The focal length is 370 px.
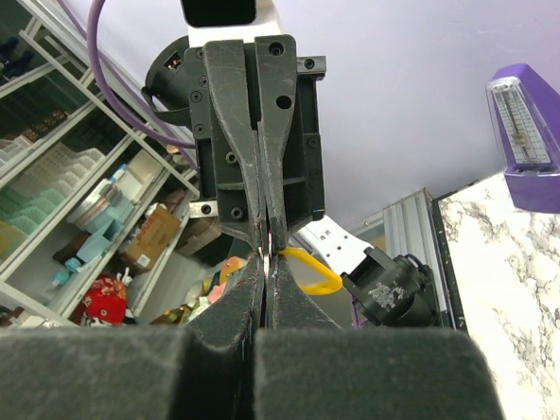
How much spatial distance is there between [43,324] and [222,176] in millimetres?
1966

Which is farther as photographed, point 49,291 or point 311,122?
point 49,291

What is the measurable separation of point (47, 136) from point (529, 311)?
2.370 metres

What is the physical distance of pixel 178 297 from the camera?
262.6cm

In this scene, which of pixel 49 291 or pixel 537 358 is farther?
pixel 49 291

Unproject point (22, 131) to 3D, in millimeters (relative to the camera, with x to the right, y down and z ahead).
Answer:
(-1415, -428, 2040)

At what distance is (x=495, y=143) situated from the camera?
0.637 meters

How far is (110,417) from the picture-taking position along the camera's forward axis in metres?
0.030

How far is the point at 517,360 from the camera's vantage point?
1.349ft

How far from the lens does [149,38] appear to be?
621 mm

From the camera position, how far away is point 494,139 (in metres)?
0.633

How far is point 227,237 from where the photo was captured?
2.785 meters

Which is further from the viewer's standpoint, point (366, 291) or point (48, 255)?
point (48, 255)

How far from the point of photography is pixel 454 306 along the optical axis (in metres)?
0.512

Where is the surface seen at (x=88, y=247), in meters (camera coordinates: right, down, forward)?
(-1.072, 0.209, 2.079)

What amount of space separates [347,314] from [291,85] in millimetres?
525

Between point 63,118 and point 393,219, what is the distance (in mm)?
2238

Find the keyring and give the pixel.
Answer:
(313, 271)
